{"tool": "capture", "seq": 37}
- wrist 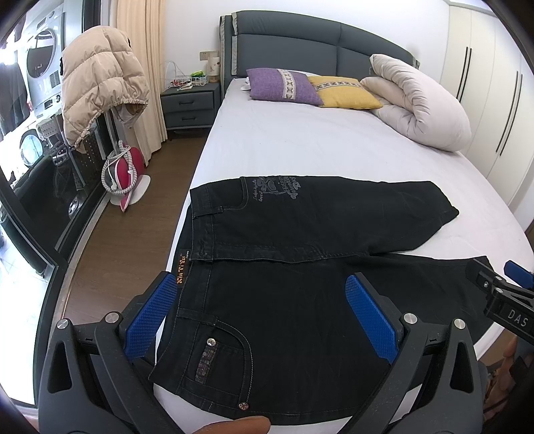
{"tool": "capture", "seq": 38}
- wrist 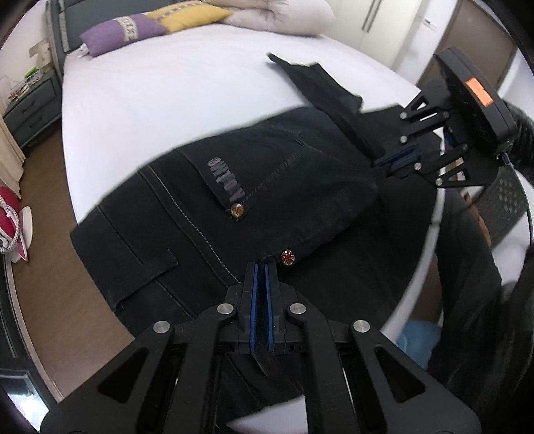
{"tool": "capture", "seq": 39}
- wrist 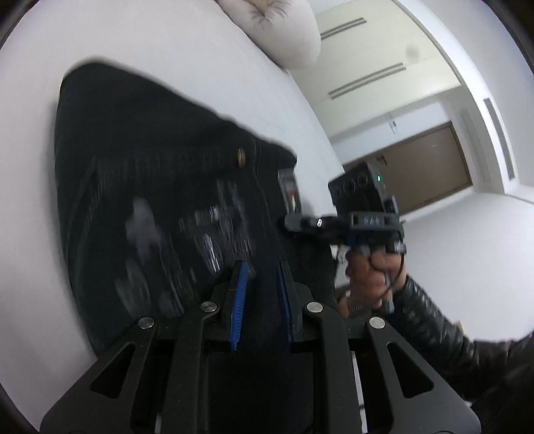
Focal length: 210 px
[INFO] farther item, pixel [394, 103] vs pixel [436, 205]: pixel [436, 205]
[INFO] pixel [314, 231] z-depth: 0.239 m
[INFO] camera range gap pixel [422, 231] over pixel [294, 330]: 2.405 m
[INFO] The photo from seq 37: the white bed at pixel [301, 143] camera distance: 0.717 m
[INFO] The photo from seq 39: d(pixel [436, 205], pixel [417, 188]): 0.504 m
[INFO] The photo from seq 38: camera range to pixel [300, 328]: 0.070 m
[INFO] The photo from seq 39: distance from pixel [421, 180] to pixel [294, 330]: 3.638 m
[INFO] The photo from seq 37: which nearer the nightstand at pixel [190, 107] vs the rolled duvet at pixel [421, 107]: the rolled duvet
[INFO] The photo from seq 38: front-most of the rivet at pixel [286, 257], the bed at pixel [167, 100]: the rivet
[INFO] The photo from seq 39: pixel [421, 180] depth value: 2.585 m
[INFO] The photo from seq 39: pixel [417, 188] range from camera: 2.653 m
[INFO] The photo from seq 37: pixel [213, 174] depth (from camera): 0.569 m
